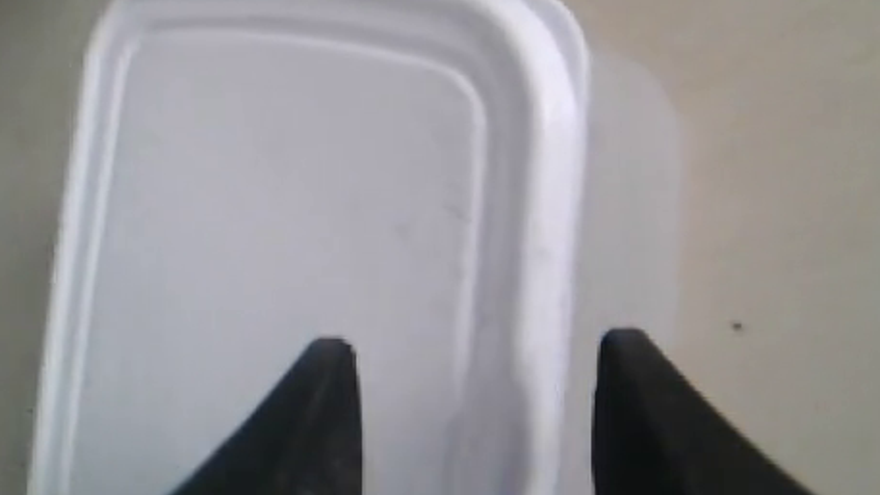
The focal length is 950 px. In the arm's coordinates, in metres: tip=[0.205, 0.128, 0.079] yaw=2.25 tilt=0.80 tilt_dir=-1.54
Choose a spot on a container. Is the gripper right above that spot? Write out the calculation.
Container: pixel (280, 251)
Spot straight below the gripper: (745, 357)
Gap right in the image: about -0.066 m
Gap up in the image: about 0.019 m
Image right, in the arm's axes = (cos(yaw), sin(yaw)) = (cos(2.25), sin(2.25)) = (-0.628, 0.778)
Image up, in the arm's axes = (-sin(yaw), cos(yaw)) = (-0.778, -0.628)
Move = gap right * image right + gap up * image up = -0.066 * (-0.628, 0.778) + 0.019 * (-0.778, -0.628) = (0.027, -0.063) m
Goal = tip + move = (0.205, 0.128) + (0.027, -0.063) = (0.232, 0.065) m
Length of the move = sqrt(0.027^2 + (-0.063)^2) = 0.069 m
Lined up (within 0.02 m)? 0.069 >= 0.02, so no
